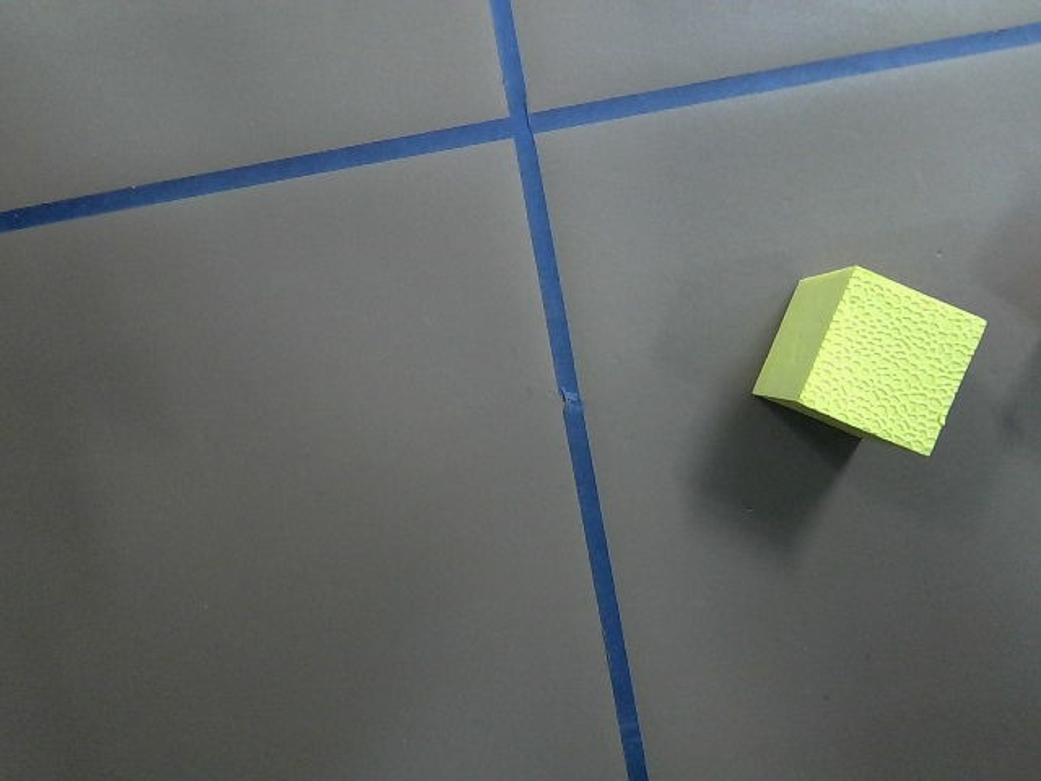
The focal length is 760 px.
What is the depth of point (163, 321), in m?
0.366
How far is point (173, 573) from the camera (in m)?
0.372
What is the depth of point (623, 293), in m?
0.368
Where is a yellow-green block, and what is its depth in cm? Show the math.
Position in the image: (869, 357)
Opposite edges: (781, 319), (956, 394)
Span in pixels = √((956 - 781)² + (394 - 319)²) = 190 px
Physical span ≈ 8.3 cm
Distance = focal length × physical span / span in pixels = 760 × 8.3 / 190 = 33.2 cm
